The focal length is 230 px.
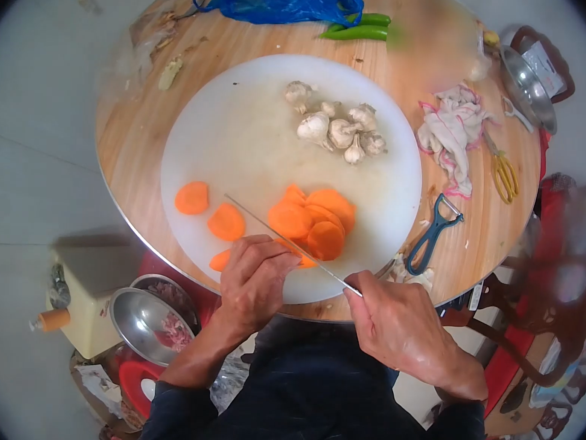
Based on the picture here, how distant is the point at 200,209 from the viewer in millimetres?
327

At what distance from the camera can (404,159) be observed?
32.8 cm

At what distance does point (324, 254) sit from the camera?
31.1cm

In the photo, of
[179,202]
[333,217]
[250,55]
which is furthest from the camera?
[250,55]

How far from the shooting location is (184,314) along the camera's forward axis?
54.5 cm

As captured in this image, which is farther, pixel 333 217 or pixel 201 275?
pixel 201 275

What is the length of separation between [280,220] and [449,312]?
719 mm

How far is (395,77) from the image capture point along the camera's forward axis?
375mm

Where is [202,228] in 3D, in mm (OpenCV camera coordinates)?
(-134, 12, 328)

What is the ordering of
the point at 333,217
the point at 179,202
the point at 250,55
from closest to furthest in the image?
the point at 333,217
the point at 179,202
the point at 250,55

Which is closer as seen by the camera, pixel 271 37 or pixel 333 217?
pixel 333 217

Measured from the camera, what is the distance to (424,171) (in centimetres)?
36.1

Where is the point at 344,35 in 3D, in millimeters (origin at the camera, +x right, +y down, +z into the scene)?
(113, -400, 375)

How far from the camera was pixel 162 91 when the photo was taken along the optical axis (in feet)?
1.258

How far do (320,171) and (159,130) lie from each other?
31.9cm

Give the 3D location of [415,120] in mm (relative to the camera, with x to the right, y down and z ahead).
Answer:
(232, -189, 365)

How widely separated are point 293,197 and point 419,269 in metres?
0.234

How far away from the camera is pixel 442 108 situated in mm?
351

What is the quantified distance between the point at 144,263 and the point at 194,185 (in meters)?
0.477

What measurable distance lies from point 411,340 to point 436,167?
1.051 ft

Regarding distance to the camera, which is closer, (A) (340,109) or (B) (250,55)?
(A) (340,109)

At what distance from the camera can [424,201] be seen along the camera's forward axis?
35.6cm

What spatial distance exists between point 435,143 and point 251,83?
0.333 meters
